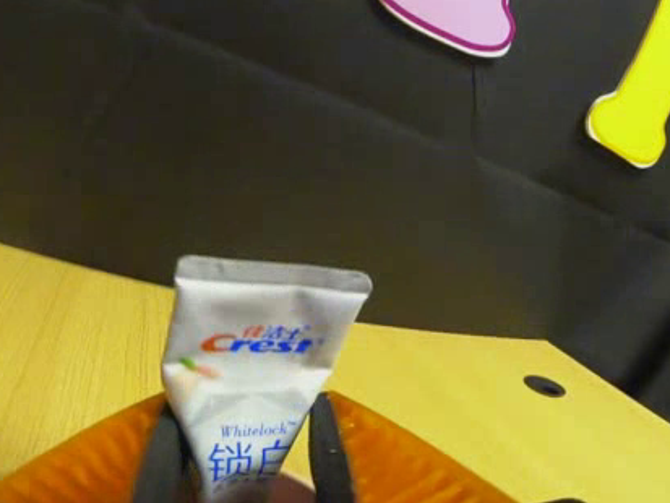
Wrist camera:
**I need to know which of the white toothpaste tube at (263, 351) and the spot at (563, 286) is farther from the camera.**
spot at (563, 286)

**Tell me: the spot at (596, 189) or the spot at (23, 421), which is nearer the camera?**
spot at (23, 421)

**Depth to the spot at (200, 198), please. Give it in mm. Digits only.**
435

**What's the camera's distance to the spot at (427, 236), in mm? Digits only.**
526

**Camera-to-spot at (432, 419) range, in mm? Digits only.**
411

**How far into the scene is the spot at (588, 0), counting from the camera, in mm? Digits only.**
425

